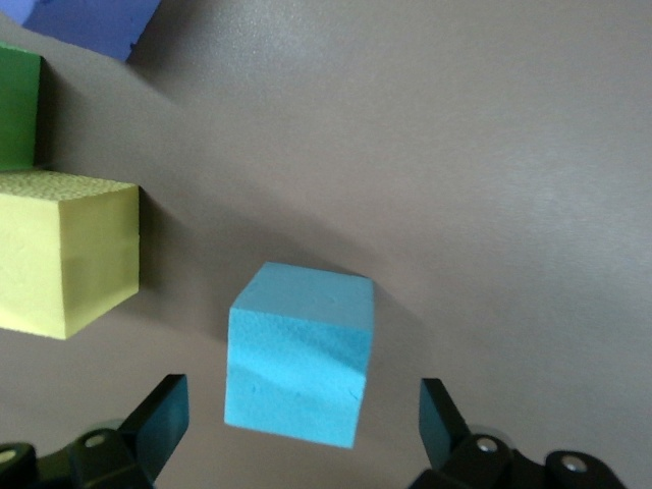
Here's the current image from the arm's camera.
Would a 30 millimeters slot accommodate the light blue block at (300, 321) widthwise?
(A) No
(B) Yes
(A)
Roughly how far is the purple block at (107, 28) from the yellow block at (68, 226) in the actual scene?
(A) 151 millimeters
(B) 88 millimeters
(B)
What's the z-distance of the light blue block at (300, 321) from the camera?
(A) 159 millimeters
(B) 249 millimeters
(A)
